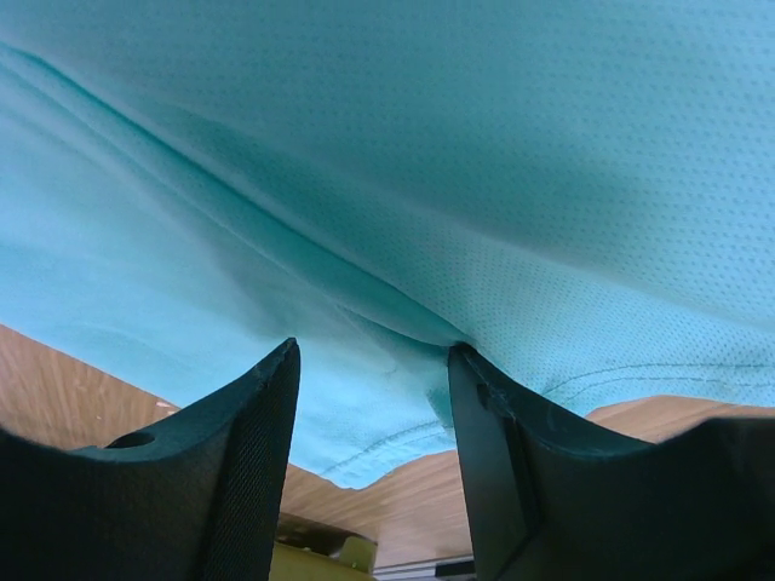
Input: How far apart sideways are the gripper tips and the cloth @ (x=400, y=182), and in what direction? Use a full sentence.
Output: In the left-right direction, the cloth @ (x=400, y=182) is displaced from the claw by 6 mm to the right.
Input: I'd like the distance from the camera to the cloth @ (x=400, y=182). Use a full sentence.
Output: Along the camera's viewing axis, the cloth @ (x=400, y=182) is 102 mm out.
